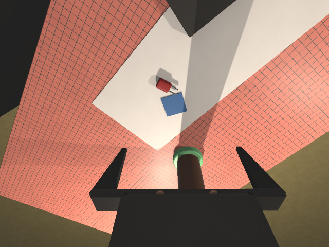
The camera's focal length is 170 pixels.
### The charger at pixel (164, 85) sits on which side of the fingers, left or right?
left

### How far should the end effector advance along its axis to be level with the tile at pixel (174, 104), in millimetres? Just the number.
268

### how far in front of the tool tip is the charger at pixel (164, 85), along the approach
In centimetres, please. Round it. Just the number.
26

